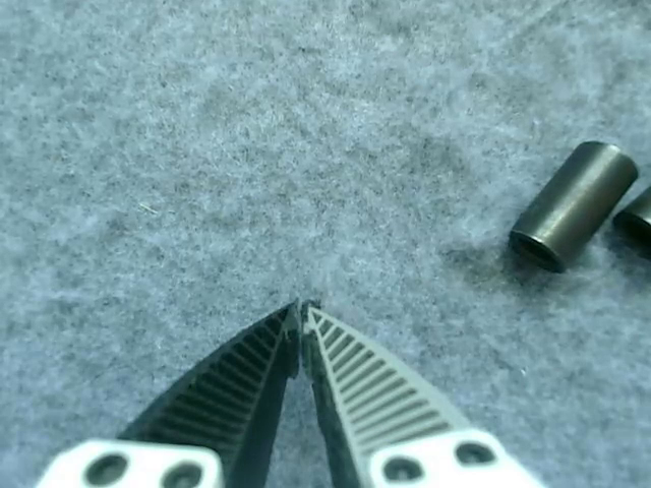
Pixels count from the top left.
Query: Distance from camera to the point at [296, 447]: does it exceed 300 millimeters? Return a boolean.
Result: false
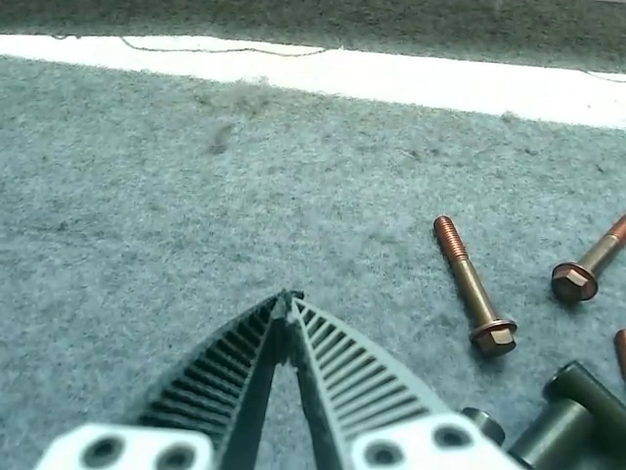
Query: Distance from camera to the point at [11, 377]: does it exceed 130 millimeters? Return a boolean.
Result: true
